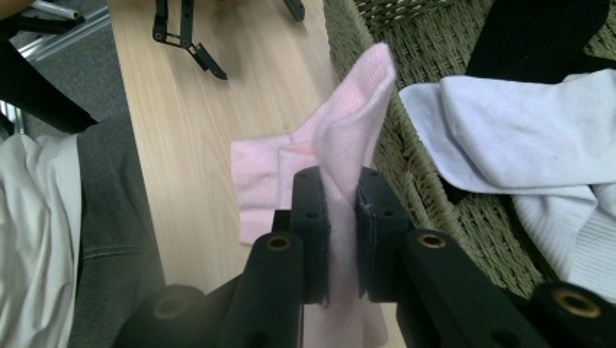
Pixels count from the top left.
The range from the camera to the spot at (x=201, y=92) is 322 mm.
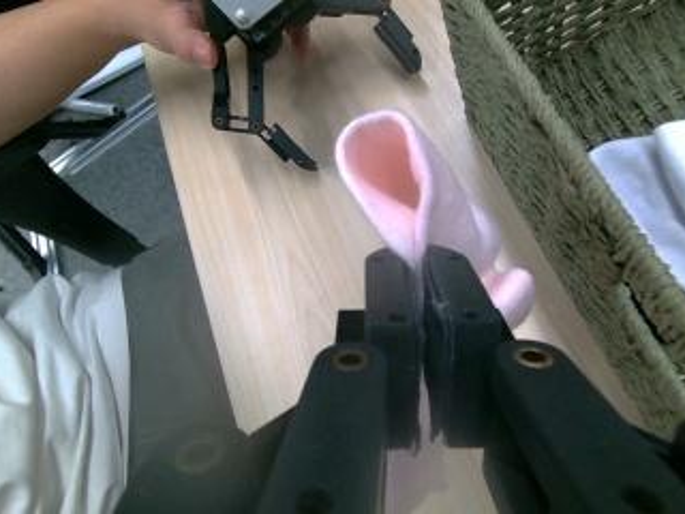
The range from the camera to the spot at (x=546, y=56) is 264 mm.
